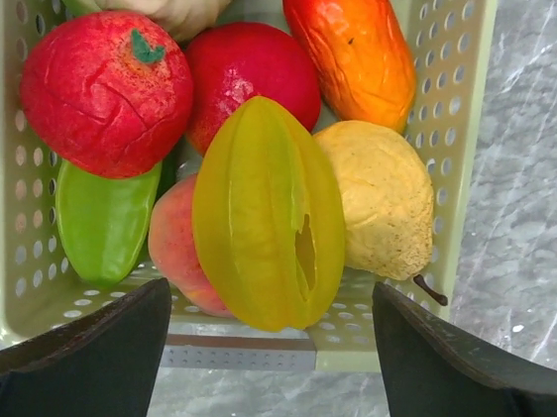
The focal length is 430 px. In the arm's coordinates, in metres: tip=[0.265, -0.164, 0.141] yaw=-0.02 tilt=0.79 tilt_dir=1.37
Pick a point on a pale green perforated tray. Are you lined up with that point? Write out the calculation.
Pale green perforated tray: at (18, 198)
Spot straight below the gripper: (266, 283)
Gap right in the picture: about -0.104 m
Gap up in the picture: about 0.031 m
Picture right, in the arm's axes = (cos(yaw), sin(yaw)) = (cos(-0.02), sin(-0.02)) = (1.000, -0.020)
Picture up, in the arm's axes = (-sin(yaw), cos(yaw)) = (0.020, 1.000)
Move = gap right * picture right + gap up * picture up = -0.104 * (1.000, -0.020) + 0.031 * (0.020, 1.000) = (-0.103, 0.033) m
New position = tip + move = (0.265, -0.164) + (-0.103, 0.033) = (0.162, -0.131) m
Distance to move = sqrt((-0.103)^2 + 0.033^2) = 0.108 m
Lined up (within 0.02 m)? 0.108 >= 0.02, so no
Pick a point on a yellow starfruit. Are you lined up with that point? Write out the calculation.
Yellow starfruit: at (266, 213)
Spot straight below the gripper: (266, 283)
Gap right in the picture: about -0.001 m
Gap up in the picture: about 0.026 m
Picture right, in the arm's axes = (cos(yaw), sin(yaw)) = (cos(-0.02), sin(-0.02)) = (1.000, -0.020)
Picture up, in the arm's axes = (-sin(yaw), cos(yaw)) = (0.020, 1.000)
Move = gap right * picture right + gap up * picture up = -0.001 * (1.000, -0.020) + 0.026 * (0.020, 1.000) = (0.000, 0.026) m
New position = tip + move = (0.265, -0.164) + (0.000, 0.026) = (0.265, -0.138) m
Distance to move = sqrt(0.000^2 + 0.026^2) = 0.026 m
Lined up (within 0.02 m)? 0.026 >= 0.02, so no
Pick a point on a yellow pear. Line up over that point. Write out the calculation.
Yellow pear: at (385, 198)
Spot straight below the gripper: (266, 283)
Gap right in the picture: about 0.057 m
Gap up in the picture: about 0.031 m
Picture right, in the arm's axes = (cos(yaw), sin(yaw)) = (cos(-0.02), sin(-0.02)) = (1.000, -0.020)
Picture up, in the arm's axes = (-sin(yaw), cos(yaw)) = (0.020, 1.000)
Move = gap right * picture right + gap up * picture up = 0.057 * (1.000, -0.020) + 0.031 * (0.020, 1.000) = (0.058, 0.030) m
New position = tip + move = (0.265, -0.164) + (0.058, 0.030) = (0.323, -0.134) m
Distance to move = sqrt(0.058^2 + 0.030^2) = 0.065 m
Lined up already (within 0.02 m)? 0.065 >= 0.02, so no
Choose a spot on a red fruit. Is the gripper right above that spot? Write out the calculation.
Red fruit: at (107, 94)
Spot straight below the gripper: (266, 283)
Gap right in the picture: about -0.056 m
Gap up in the picture: about 0.069 m
Picture right, in the arm's axes = (cos(yaw), sin(yaw)) = (cos(-0.02), sin(-0.02)) = (1.000, -0.020)
Picture up, in the arm's axes = (-sin(yaw), cos(yaw)) = (0.020, 1.000)
Move = gap right * picture right + gap up * picture up = -0.056 * (1.000, -0.020) + 0.069 * (0.020, 1.000) = (-0.055, 0.070) m
New position = tip + move = (0.265, -0.164) + (-0.055, 0.070) = (0.210, -0.094) m
Distance to move = sqrt((-0.055)^2 + 0.070^2) = 0.089 m
Lined up (within 0.02 m)? 0.089 >= 0.02, so no
